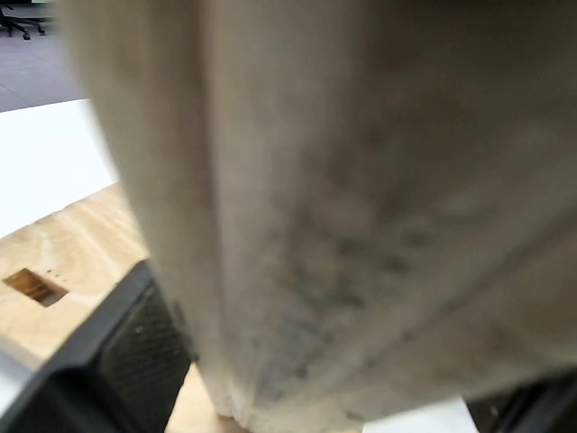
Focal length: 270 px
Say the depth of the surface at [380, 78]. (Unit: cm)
4.7
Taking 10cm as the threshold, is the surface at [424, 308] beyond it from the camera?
No.
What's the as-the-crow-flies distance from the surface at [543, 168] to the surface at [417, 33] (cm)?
3.0
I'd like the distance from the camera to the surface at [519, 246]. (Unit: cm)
4.6
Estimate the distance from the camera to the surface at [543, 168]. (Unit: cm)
4.5
